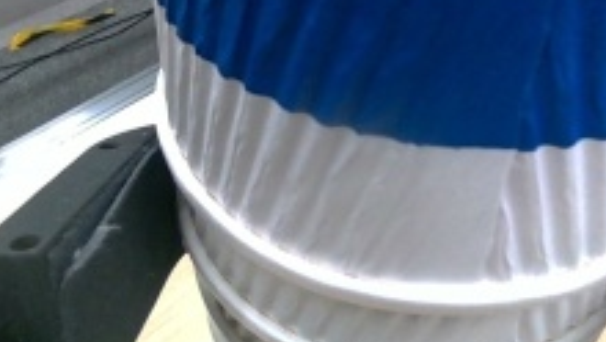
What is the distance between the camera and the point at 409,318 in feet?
0.208

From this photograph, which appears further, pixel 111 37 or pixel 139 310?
pixel 111 37

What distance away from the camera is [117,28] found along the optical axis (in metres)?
1.708

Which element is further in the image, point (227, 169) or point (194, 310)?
point (194, 310)

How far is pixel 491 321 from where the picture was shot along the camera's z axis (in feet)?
0.206

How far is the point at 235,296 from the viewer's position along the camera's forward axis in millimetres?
76

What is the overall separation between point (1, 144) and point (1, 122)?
7.7cm

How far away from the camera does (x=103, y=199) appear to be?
7.7cm

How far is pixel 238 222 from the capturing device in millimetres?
67

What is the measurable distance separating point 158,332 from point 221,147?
32.5 cm

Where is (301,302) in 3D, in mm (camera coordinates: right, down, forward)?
(0, 14, 68)

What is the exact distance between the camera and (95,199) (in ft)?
0.250

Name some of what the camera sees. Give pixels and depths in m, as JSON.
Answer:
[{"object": "white ribbed rims", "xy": [431, 244], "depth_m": 0.057}]

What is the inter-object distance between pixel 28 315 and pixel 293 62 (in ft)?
0.136

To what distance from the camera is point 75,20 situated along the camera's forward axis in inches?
68.01

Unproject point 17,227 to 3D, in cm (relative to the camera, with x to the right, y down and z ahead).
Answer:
(-3.2, 0.6, 7.2)

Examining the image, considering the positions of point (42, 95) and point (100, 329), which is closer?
point (100, 329)

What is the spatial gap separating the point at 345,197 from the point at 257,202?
0.011m
